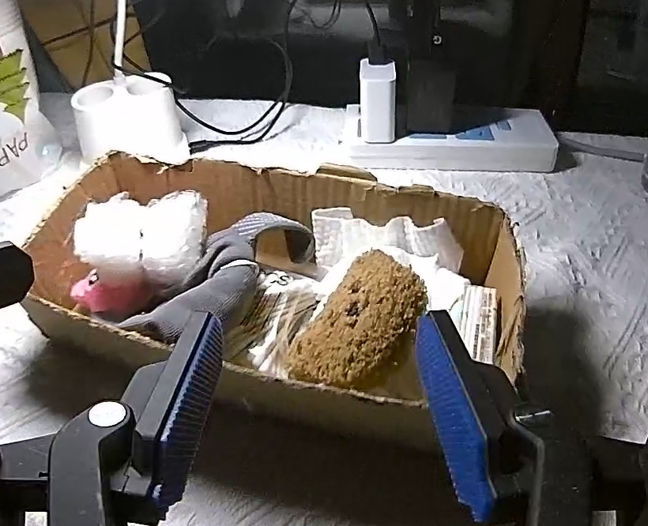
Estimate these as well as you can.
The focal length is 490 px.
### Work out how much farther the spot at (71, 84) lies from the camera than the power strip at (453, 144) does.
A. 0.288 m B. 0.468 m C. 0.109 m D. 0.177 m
C. 0.109 m

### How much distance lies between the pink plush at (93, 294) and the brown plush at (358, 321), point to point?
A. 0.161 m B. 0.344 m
A. 0.161 m

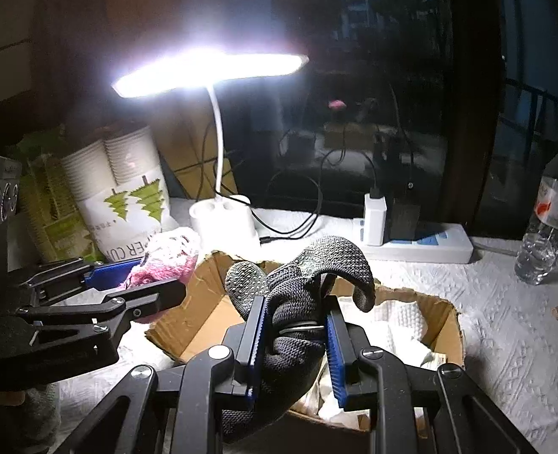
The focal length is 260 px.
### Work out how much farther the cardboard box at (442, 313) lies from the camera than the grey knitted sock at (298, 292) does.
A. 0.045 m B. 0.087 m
B. 0.087 m

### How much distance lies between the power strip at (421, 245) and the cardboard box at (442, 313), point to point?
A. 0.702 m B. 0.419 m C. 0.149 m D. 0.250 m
C. 0.149 m

